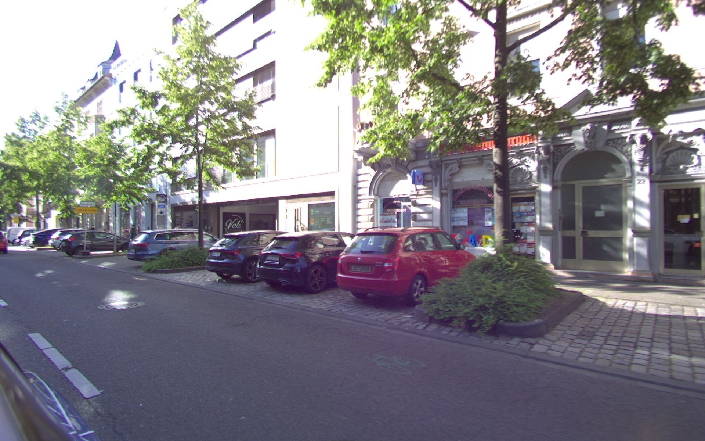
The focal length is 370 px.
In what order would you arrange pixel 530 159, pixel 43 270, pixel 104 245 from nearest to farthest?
pixel 530 159, pixel 43 270, pixel 104 245

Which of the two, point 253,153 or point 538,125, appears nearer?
point 538,125

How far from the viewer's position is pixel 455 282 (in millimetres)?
8117

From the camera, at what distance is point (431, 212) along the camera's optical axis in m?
13.3

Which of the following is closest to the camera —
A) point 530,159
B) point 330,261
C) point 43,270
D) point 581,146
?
point 330,261

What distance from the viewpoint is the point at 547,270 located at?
5.85 m

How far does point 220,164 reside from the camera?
47.4 feet

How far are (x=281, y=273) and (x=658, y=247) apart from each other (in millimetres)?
9361

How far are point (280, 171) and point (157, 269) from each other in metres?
7.87

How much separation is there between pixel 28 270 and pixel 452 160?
1720 cm

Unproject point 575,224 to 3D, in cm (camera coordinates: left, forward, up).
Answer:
(-664, 1066, -15)

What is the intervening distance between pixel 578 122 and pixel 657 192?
4434 millimetres

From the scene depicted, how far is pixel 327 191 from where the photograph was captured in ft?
54.4

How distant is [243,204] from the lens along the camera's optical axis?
2266 cm

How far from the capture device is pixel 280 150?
18858mm

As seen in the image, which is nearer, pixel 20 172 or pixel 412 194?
pixel 412 194

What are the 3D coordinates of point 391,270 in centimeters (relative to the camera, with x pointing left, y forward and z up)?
(-80, 657, -89)

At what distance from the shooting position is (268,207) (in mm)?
25506

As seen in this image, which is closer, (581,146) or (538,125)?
(538,125)

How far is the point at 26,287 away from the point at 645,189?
1653 centimetres

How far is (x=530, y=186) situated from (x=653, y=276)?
380 centimetres

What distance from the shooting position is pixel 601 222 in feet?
33.6

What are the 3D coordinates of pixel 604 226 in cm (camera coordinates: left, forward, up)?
(-717, 1020, -19)
